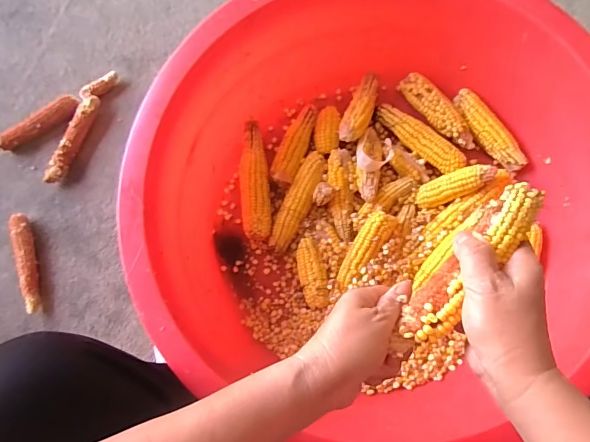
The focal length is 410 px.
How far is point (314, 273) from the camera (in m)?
0.653
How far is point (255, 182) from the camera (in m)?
0.666
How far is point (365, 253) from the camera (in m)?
0.627
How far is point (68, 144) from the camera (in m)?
0.737
